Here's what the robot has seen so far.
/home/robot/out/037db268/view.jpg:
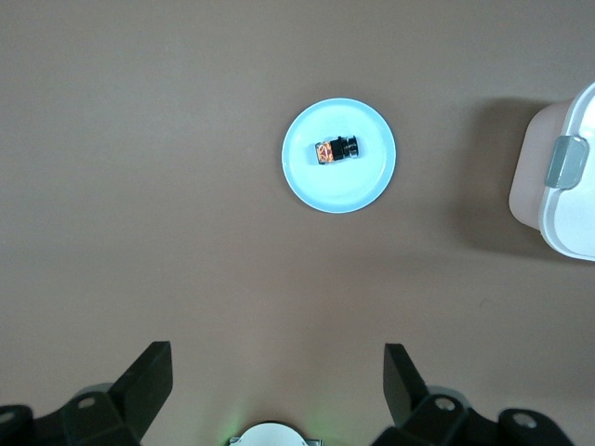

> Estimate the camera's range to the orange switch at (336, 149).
Approximately 57.7 cm
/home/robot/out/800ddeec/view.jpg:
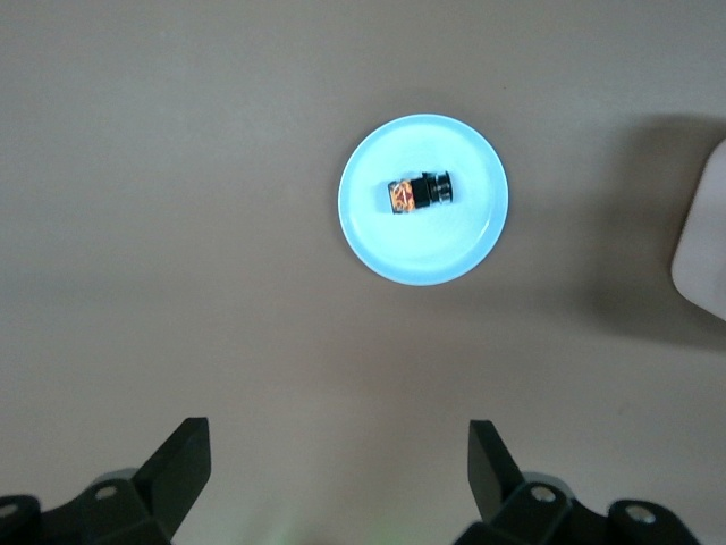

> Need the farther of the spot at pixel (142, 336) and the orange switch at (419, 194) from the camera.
The spot at pixel (142, 336)
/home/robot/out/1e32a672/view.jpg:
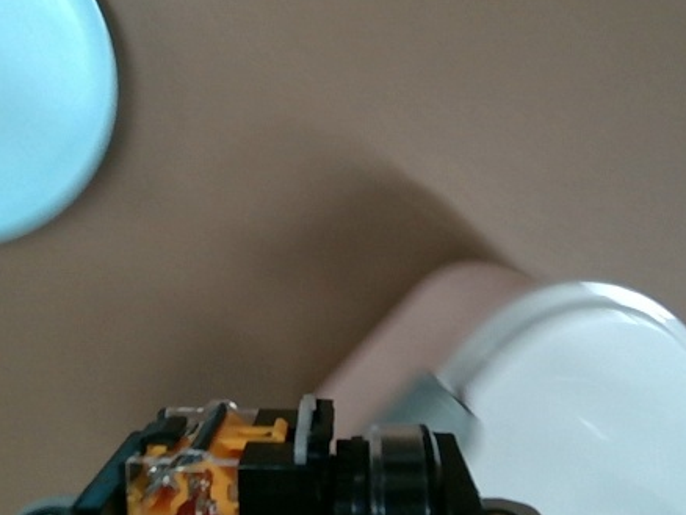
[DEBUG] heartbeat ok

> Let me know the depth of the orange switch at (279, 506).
Approximately 13.1 cm
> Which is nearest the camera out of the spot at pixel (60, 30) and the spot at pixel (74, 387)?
The spot at pixel (60, 30)
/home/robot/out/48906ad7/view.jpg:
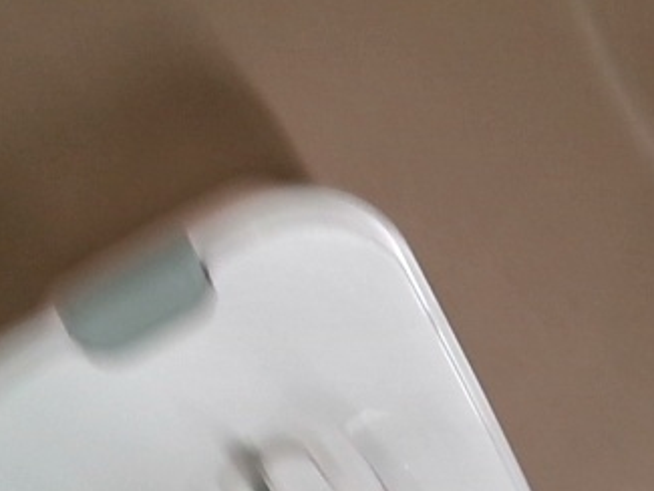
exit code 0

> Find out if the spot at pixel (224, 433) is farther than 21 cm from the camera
Yes
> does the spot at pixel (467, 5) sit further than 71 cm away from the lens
No
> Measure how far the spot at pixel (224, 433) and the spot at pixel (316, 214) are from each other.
Approximately 11.7 cm
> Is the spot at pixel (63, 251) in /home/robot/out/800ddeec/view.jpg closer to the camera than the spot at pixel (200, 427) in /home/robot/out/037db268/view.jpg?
Yes
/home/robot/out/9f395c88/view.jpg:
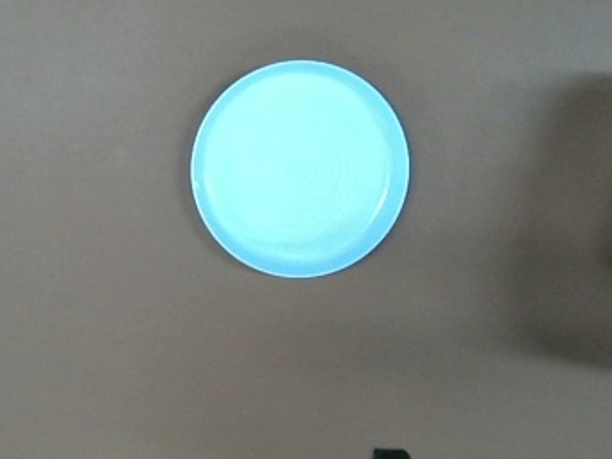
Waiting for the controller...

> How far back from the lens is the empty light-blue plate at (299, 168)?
Approximately 60.9 cm
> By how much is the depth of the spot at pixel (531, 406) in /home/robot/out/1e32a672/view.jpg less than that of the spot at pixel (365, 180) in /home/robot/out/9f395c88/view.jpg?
36.5 cm
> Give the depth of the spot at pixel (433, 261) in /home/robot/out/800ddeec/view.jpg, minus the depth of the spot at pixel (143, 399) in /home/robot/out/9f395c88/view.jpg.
-11.4 cm
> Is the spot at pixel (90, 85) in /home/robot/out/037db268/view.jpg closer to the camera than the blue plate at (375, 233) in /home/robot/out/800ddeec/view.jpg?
No
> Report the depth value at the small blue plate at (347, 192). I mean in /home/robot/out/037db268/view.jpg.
Approximately 61.5 cm
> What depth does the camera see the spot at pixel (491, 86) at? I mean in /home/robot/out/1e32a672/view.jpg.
Approximately 37.1 cm
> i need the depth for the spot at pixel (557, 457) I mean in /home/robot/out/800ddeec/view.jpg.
Approximately 57.9 cm
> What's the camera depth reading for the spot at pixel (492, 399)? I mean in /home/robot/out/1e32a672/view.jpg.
Approximately 24.6 cm
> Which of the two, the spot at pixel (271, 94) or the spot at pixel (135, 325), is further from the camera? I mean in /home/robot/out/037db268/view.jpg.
The spot at pixel (135, 325)
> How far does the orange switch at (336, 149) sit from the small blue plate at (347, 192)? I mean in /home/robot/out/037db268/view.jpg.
Approximately 7.9 cm
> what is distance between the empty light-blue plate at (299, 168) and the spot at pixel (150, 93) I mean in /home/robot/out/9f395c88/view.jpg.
Approximately 14.7 cm
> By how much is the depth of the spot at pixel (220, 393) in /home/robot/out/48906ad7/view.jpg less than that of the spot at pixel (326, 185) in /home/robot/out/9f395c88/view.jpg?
24.3 cm
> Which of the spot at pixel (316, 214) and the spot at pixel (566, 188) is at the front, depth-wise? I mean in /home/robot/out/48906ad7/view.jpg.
The spot at pixel (316, 214)
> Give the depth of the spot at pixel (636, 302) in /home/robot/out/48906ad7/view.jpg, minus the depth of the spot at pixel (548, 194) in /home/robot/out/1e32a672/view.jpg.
19.6 cm
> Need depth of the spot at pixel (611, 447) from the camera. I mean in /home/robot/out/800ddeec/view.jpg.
Approximately 57.2 cm
